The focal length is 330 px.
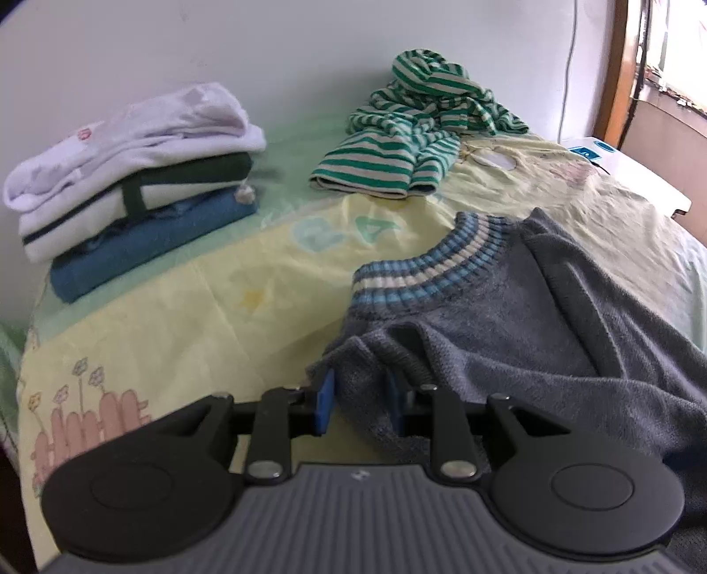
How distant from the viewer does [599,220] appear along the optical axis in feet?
0.989

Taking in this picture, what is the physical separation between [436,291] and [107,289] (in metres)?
0.278

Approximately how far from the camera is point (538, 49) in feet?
1.986

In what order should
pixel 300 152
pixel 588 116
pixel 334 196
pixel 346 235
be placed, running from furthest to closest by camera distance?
pixel 588 116
pixel 300 152
pixel 334 196
pixel 346 235

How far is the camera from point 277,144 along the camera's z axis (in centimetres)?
42.7

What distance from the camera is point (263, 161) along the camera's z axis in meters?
0.390

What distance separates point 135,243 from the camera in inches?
9.39

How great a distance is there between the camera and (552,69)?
682 millimetres

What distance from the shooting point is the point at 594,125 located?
1.032 metres

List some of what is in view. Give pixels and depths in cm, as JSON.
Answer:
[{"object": "yellow bedsheet", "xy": [177, 318], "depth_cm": 21.2}, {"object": "crumpled green striped garment", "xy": [420, 128], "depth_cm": 40.2}, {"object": "grey sweater", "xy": [553, 327], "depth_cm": 19.0}]

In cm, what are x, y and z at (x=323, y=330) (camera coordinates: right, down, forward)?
(-2.6, 2.3, 20.9)

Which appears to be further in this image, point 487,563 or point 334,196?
point 334,196

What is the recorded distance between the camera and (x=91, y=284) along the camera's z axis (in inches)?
8.83

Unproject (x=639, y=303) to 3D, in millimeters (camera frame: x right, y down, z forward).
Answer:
(209, 8, 186)

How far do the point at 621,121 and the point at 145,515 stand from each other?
72.07 inches

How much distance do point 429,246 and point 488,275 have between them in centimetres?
6.6

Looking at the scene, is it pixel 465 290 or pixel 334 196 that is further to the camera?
pixel 334 196

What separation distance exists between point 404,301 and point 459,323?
0.119 ft
